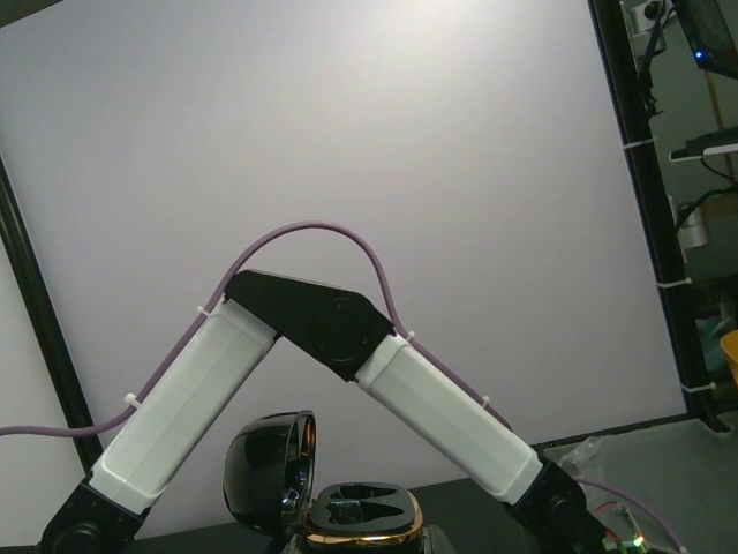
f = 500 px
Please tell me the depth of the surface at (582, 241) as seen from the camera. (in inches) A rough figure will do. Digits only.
30
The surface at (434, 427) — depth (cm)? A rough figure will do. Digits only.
43
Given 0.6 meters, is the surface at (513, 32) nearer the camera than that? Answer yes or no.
No.
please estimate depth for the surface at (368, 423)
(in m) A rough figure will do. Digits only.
0.83
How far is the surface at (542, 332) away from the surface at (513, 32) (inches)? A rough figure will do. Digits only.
18
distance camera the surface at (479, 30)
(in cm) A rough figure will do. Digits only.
74
